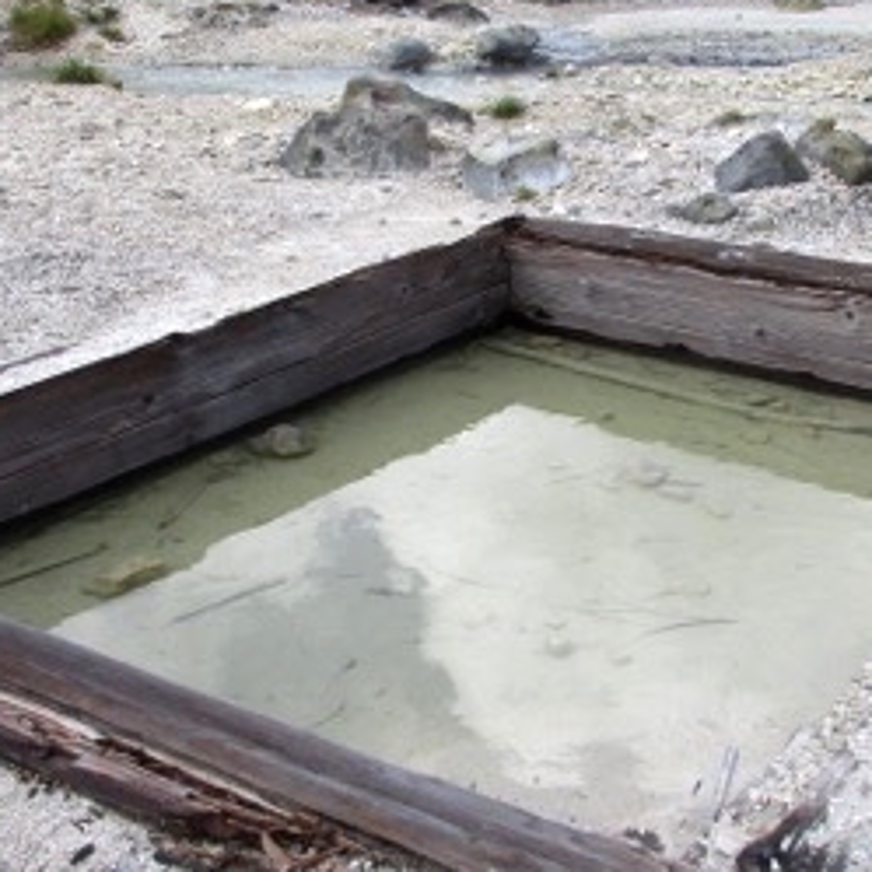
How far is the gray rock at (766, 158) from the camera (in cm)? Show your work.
Opposite edges: (713, 180), (806, 166)
Physical span ≈ 37.3 cm
Span in pixels = √((806 - 713)² + (180 - 166)²) = 94 px
Focal length ≈ 1750 px
Distance = focal length × physical span / span in pixels = 1750 × 37.3 / 94 = 694.4 cm
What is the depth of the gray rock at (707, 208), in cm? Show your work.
Opposite edges: (667, 208), (739, 208)
Physical span ≈ 27.4 cm
Span in pixels = 739 - 667 = 72 px
Distance = focal length × physical span / span in pixels = 1750 × 27.4 / 72 = 666.0 cm
